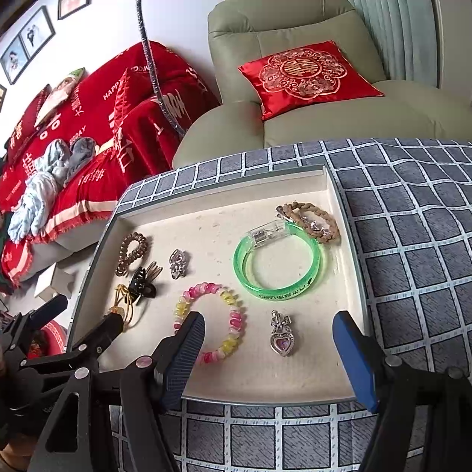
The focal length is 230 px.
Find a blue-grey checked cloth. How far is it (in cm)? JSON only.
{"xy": [443, 244], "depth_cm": 17.7}
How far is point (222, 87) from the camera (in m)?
0.83
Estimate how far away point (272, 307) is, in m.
0.19
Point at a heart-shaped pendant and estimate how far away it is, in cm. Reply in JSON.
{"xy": [281, 334], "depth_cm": 16.8}
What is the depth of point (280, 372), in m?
0.16
